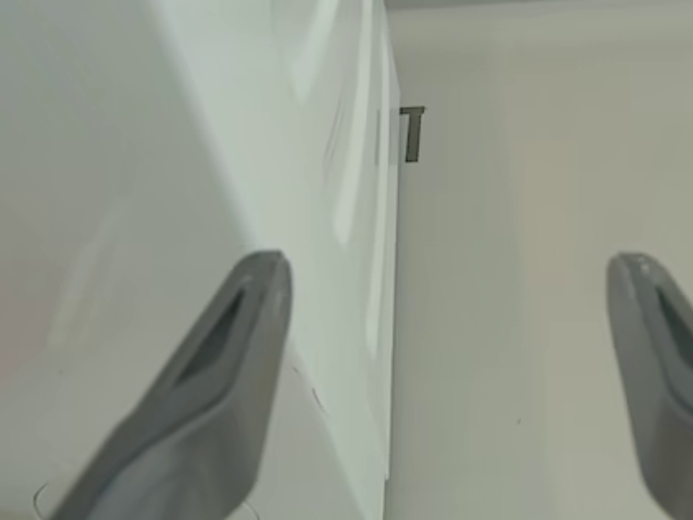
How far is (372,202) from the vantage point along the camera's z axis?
19.89 inches

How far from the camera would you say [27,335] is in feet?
0.991

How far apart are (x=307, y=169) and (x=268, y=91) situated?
5.9 centimetres

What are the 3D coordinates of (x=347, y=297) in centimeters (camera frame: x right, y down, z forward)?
(0.1, 1.8, 39.9)

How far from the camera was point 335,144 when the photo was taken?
40.5cm

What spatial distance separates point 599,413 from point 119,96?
38.2 centimetres

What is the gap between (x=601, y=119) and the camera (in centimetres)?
69.3

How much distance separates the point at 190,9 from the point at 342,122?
216 millimetres

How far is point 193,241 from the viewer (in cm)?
26.1

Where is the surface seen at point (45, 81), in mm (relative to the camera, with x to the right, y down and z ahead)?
(-79, -47, 217)

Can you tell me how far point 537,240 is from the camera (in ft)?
2.000

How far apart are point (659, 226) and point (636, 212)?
0.022m

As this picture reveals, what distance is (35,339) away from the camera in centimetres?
30.3

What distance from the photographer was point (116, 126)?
227 mm

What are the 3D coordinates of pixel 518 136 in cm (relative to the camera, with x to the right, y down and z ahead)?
(15.0, -10.8, 69.6)

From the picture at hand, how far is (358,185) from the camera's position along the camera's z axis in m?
0.452
